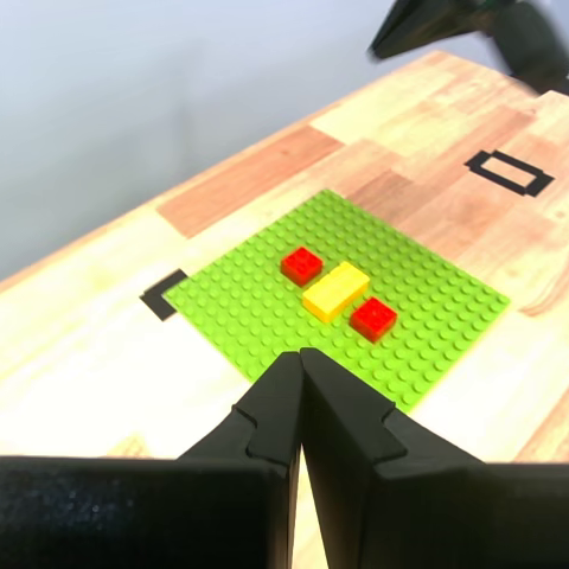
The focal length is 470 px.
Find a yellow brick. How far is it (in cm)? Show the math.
Location: (346, 283)
Edges: (323, 277), (348, 304)
Apparent span = sqrt((348 - 323)^2 + (304 - 277)^2) = 37 px
Real span ≈ 3.8 cm
Depth = focal length * real span / apparent span = 470 * 3.8 / 37 = 48.3 cm
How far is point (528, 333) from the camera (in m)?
0.449
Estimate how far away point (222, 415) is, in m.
0.405
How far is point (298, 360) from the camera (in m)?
0.096
